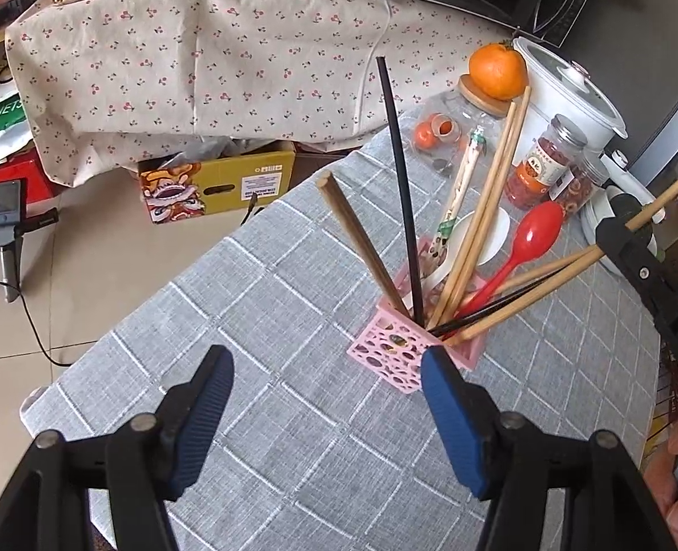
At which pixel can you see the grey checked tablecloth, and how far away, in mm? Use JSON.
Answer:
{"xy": [284, 446], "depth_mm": 249}

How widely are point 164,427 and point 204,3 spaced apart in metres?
0.51

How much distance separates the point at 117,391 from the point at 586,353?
52.2cm

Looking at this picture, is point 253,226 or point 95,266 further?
point 95,266

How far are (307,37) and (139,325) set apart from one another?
18.37 inches

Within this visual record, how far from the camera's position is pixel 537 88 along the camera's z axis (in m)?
0.40

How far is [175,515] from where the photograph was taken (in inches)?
7.80

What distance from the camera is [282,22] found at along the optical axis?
1.345ft

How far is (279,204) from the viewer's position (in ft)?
1.20

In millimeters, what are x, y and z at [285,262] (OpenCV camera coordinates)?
(-51, -12, 329)

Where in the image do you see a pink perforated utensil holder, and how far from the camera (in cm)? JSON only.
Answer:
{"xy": [398, 354], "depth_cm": 25.5}

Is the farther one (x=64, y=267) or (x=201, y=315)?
(x=64, y=267)

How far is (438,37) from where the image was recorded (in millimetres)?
511

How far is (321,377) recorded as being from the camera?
28.4 cm

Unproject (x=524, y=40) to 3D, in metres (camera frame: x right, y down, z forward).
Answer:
(0.330, -0.404, 0.447)

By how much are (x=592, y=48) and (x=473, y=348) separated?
2.918 ft

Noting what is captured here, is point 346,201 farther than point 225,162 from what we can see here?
No

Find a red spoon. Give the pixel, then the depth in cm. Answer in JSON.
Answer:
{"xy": [530, 241], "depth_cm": 20.4}

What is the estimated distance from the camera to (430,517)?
0.24m

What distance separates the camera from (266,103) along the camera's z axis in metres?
0.52
